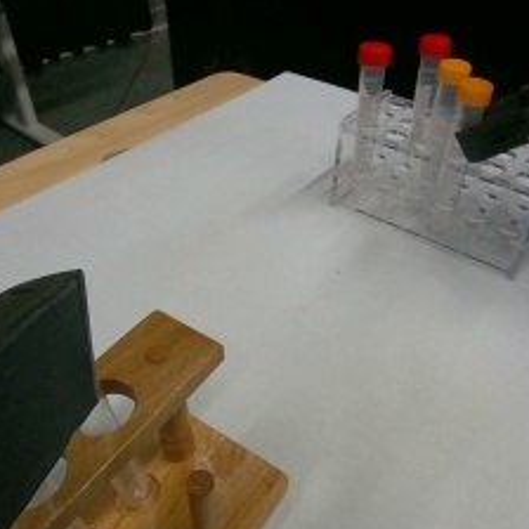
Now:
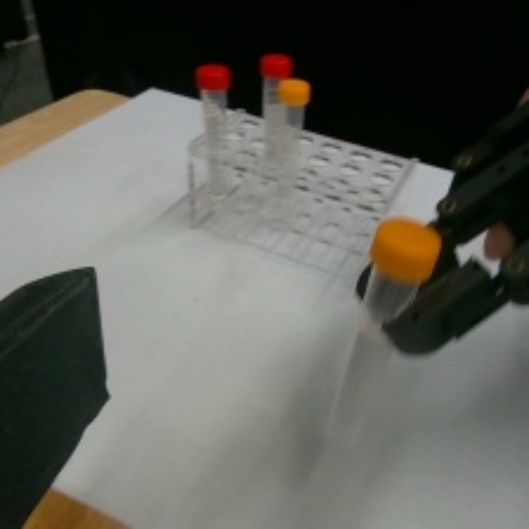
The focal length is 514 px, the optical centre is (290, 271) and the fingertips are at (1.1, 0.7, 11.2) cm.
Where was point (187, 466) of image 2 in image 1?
[335, 428]
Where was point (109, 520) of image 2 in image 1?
[268, 466]
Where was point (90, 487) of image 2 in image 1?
[245, 434]
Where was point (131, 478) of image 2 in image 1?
[280, 432]
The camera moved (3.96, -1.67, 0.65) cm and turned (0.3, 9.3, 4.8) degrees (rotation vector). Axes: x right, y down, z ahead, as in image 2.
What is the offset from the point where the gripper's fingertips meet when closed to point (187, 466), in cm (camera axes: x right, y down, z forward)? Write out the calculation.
Match in image 1: (335, 428)
Lens distortion: small
Without the rotation = (335, 428) rotated by (-0.3, -9.3, -4.8) degrees = (265, 430)
Shift in x = 265 − 187 = 78 px
Pixels from centre = 265 − 290 = -25 px
Depth = (focal length × move right − pixels from centre × move ahead) / shift = (514 × 3.96 − (-25) × 0.65) / 78 = (2035.44 − (-16.25)) / 78 = 2051.69 / 78 = 26.3 cm
Right of the camera = (x − centre x) × depth / focal length = (187 − 290) × 26.3 / 514 = -5.3 cm
Down from the camera = (y − centre y) × depth / focal length = (466 − 271) × 26.3 / 514 = 10.0 cm
From the fingertips = (right, down, depth) − fingertips = (-5.3, 10.0, 26.3) − (1.1, 0.7, 11.2) = (-6.4, 9.3, 15.1) cm
If I closed now, would that point be between the fingertips? no
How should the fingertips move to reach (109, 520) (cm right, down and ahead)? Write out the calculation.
Match in image 1: (268, 466)
Lens distortion: small
Without the rotation = (268, 466) rotated by (-0.3, -9.3, -4.8) degrees = (200, 477)
Shift in x = 200 − 109 = 91 px
Pixels from centre = 200 − 290 = -90 px
Depth = (focal length × move right − pixels from centre × move ahead) / shift = (514 × 3.96 − (-90) × 0.65) / 91 = (2035.44 − (-58.5)) / 91 = 2093.94 / 91 = 23.0 cm
Right of the camera = (x − centre x) × depth / focal length = (109 − 290) × 23.0 / 514 = -8.1 cm
Down from the camera = (y − centre y) × depth / focal length = (520 − 271) × 23.0 / 514 = 11.1 cm
From the fingertips = (right, down, depth) − fingertips = (-8.1, 11.1, 23.0) − (1.1, 0.7, 11.2) = (-9.2, 10.4, 11.8) cm
If I closed now, would that point be between the fingertips? no
